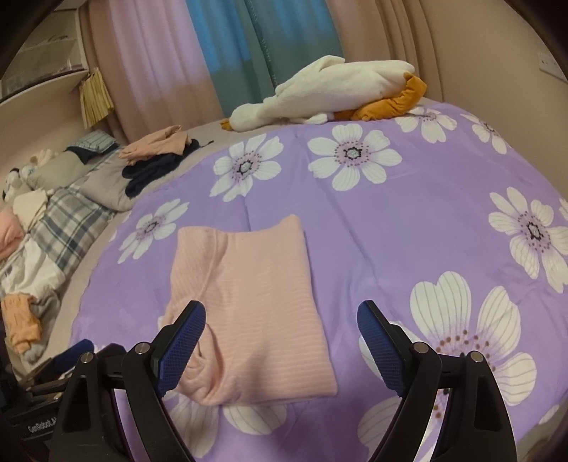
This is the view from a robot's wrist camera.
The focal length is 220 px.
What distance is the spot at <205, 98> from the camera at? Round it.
112 cm
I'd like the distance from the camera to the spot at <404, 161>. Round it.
42 cm
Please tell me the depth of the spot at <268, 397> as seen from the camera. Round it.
18 cm
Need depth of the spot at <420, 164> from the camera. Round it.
41 cm
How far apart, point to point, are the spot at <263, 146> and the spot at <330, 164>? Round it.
21 cm
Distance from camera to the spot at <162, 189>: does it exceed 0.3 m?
Yes
